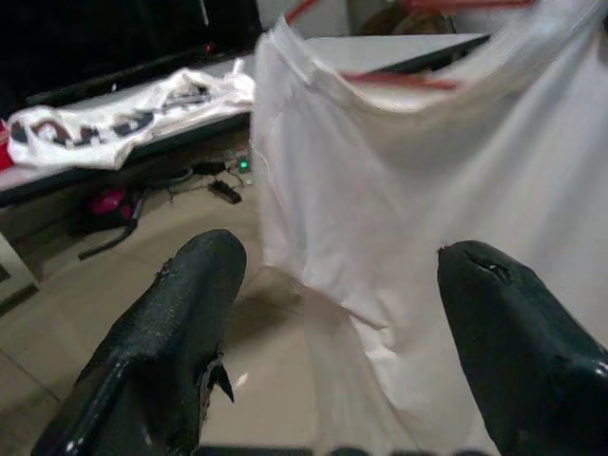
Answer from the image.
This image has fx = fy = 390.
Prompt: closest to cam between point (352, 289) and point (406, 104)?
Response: Point (406, 104).

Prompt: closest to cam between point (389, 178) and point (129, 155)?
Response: Point (389, 178).

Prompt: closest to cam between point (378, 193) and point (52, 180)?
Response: Point (378, 193).

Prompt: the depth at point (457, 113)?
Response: 0.262 metres, roughly.

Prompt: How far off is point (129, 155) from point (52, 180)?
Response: It comes to 0.101 metres.

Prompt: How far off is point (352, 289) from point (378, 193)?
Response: My estimate is 0.121 metres.

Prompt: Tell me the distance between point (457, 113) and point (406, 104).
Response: Close to 0.037 metres.

